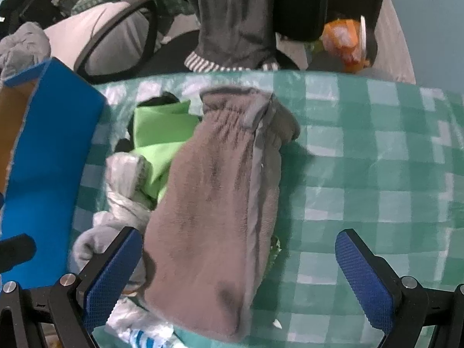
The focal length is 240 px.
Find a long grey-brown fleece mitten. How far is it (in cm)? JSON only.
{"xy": [215, 220], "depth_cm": 17.6}
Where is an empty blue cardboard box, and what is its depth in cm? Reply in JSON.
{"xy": [49, 153], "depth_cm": 21.8}
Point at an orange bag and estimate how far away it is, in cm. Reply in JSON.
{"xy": [344, 39], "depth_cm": 64.3}
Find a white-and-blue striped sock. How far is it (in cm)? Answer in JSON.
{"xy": [154, 342], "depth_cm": 15.5}
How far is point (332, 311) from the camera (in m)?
0.172
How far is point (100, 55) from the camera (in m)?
0.862
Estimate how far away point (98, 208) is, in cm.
25.5
